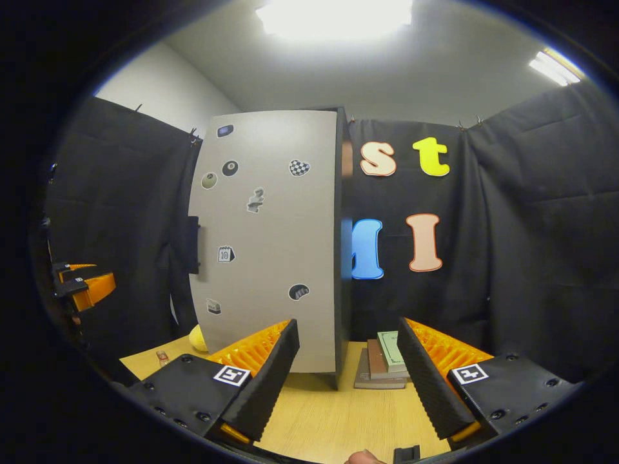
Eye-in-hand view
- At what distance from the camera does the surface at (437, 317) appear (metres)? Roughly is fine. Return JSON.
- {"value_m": 0.74}
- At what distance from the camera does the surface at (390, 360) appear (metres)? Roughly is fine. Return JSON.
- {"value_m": 0.46}
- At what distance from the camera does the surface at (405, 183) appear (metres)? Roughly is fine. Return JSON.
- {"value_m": 0.87}
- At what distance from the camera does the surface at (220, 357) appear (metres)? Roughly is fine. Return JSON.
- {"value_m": 0.09}
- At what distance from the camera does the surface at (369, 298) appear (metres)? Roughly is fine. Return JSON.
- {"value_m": 0.84}
